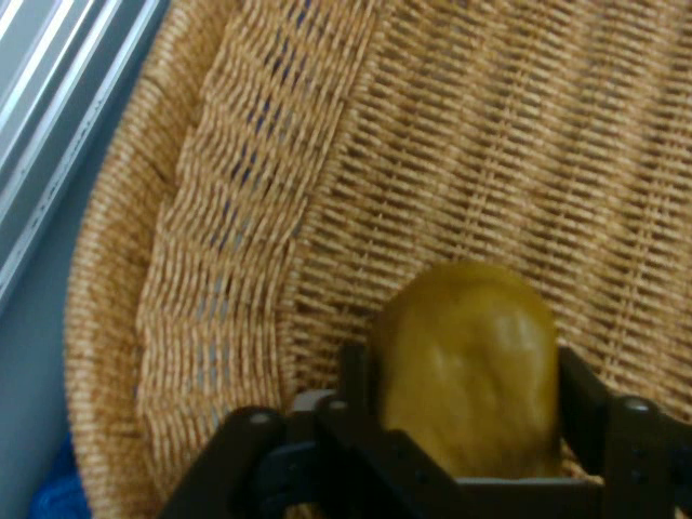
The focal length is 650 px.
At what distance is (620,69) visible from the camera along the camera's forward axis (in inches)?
9.31

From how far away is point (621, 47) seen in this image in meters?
0.238

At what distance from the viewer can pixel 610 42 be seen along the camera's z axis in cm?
23.8

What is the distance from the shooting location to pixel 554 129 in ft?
0.766

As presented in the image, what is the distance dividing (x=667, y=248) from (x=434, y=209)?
7.9 cm

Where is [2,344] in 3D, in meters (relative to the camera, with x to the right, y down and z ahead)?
(-0.133, 0.033, 0.256)

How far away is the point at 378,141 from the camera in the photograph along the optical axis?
23.6cm

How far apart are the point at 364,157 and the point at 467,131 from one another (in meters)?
0.038

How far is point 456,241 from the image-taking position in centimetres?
22.7

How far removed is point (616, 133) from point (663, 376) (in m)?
0.085

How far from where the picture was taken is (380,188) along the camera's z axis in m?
0.232

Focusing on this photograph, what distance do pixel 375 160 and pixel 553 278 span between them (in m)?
0.074

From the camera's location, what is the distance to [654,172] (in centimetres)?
22.9

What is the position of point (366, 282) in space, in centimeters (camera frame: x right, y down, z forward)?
(0.7, 0.8, 22.6)

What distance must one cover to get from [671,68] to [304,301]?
155 mm

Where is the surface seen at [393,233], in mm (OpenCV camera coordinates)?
(16, -9, 229)

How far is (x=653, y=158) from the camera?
0.230 meters
